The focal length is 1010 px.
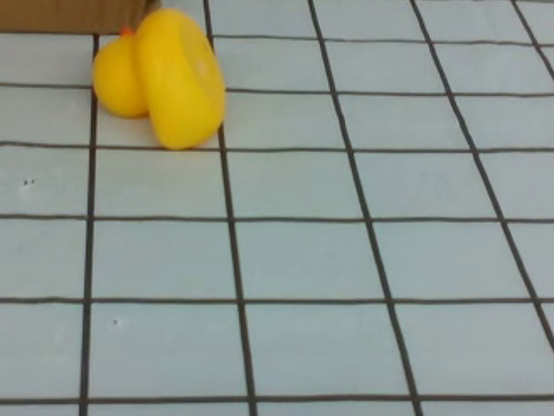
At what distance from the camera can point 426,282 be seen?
0.331 m

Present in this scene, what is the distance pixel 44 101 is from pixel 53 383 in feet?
0.446

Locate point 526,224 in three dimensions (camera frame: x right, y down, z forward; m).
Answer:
(0.087, 0.006, 0.360)

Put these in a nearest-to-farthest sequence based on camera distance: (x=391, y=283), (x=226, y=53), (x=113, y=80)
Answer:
(x=391, y=283) → (x=113, y=80) → (x=226, y=53)

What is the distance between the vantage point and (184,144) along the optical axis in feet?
1.191

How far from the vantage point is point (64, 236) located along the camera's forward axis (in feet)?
1.066

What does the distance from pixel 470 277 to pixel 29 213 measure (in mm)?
147

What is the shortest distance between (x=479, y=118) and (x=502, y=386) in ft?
0.451

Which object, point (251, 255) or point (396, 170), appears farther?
point (396, 170)

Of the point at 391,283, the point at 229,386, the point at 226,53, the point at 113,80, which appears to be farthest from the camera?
the point at 226,53

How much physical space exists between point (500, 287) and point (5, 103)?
18.9 centimetres

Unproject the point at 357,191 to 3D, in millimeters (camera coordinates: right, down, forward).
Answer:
(29, -6, 364)

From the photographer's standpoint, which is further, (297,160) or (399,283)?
(297,160)

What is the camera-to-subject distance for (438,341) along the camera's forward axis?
1.024 ft

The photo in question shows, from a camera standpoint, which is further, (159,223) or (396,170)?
(396,170)

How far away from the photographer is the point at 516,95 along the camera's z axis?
423 mm

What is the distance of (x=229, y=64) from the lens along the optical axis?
1.360 feet

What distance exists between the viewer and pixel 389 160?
37.9 cm

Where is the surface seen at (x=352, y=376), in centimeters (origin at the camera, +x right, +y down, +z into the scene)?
(2.2, 4.9, 29.7)

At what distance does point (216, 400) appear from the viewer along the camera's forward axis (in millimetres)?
283

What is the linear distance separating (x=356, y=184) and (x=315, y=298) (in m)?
0.062

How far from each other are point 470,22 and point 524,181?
4.36 inches

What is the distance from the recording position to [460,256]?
13.51 inches
